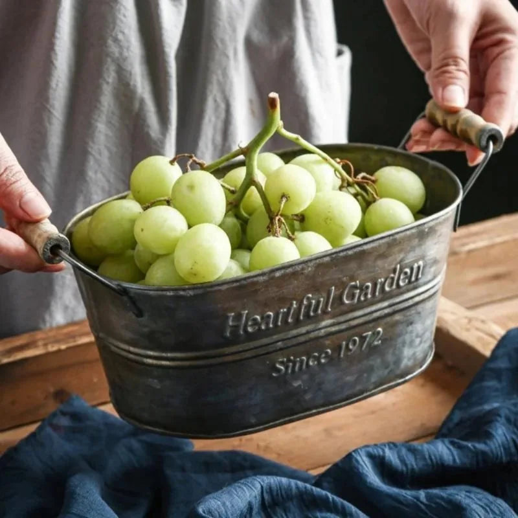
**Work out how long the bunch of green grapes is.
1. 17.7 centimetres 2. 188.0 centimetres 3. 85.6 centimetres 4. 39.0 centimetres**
1

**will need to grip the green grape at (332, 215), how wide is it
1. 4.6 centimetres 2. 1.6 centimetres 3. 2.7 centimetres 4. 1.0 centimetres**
3

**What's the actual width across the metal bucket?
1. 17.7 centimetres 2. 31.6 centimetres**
1

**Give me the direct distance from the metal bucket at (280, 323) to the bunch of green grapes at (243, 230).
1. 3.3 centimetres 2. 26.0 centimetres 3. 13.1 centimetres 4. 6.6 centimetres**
4

